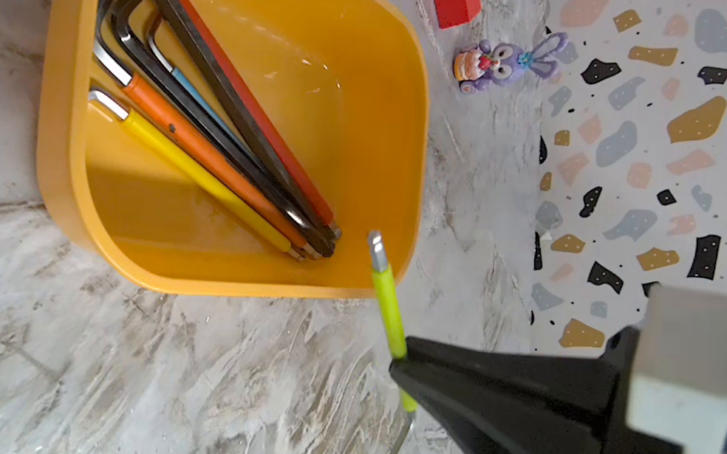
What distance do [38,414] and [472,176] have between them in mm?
483

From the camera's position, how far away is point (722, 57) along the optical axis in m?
0.737

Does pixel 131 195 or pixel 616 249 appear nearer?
pixel 131 195

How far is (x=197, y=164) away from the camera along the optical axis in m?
0.255

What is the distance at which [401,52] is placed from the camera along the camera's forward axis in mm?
333

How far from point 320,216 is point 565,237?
0.582m

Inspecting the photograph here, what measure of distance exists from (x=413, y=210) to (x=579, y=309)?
55.8 centimetres

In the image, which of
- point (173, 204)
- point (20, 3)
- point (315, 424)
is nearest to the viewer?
point (20, 3)

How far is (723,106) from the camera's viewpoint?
0.738 m

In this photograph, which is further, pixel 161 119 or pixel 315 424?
pixel 315 424

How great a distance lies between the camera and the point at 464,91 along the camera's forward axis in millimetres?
546

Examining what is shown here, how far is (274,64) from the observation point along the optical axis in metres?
0.312

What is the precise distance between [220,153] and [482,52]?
13.69 inches

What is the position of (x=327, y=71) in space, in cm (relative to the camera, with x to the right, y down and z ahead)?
(-2.8, -10.1, 35.3)

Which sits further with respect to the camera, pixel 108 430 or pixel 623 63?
pixel 623 63

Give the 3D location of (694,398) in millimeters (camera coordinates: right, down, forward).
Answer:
(78, 40, 150)

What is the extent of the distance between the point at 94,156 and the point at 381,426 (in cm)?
33.5

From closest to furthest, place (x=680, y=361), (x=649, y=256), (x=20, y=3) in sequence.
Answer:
(x=680, y=361) < (x=20, y=3) < (x=649, y=256)

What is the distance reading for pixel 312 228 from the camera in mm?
324

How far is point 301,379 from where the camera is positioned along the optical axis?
354mm

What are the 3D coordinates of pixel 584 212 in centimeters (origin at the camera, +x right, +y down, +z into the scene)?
(29.3, -1.8, 81.3)

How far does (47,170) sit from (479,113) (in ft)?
1.627

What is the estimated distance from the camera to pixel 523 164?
71.5cm
